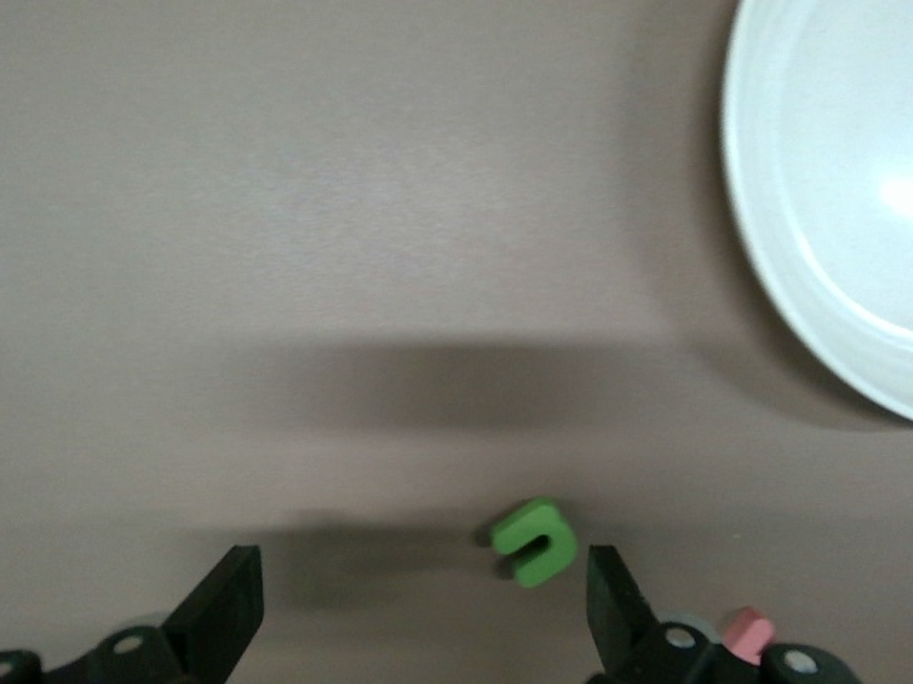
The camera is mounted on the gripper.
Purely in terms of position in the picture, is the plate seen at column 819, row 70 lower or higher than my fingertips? In the picture, the plate seen at column 819, row 70 appears higher than the fingertips.
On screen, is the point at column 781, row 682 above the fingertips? No.
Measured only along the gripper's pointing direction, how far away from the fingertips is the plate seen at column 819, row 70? Roughly 2.0 cm.
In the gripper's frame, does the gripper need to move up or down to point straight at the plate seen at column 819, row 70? The gripper should go up.
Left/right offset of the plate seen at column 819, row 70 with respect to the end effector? My estimate is 12.2 cm right.
